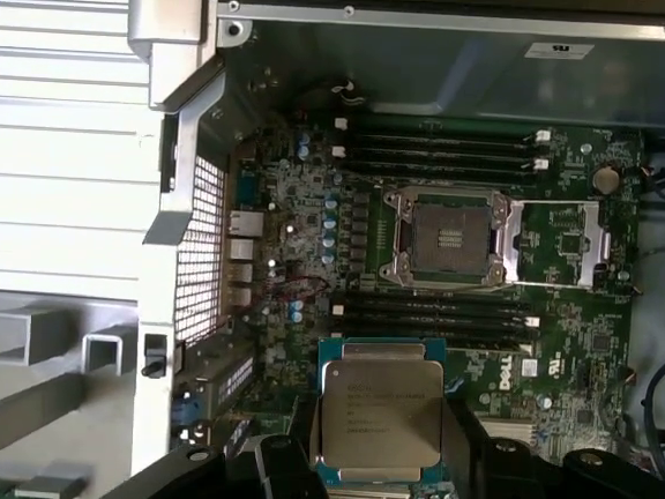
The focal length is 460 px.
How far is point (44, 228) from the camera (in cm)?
37.5
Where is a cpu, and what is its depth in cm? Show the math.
Pixel: (383, 412)
Endpoints: (375, 480), (379, 338)
Size in the image = sqrt((379 - 375)^2 + (480 - 338)^2) = 142 px
Physical size ≈ 5.0 cm
Distance = focal length * physical size / size in the image = 460 * 5.0 / 142 = 16.2 cm
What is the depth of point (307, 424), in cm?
13.4
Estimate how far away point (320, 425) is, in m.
0.160
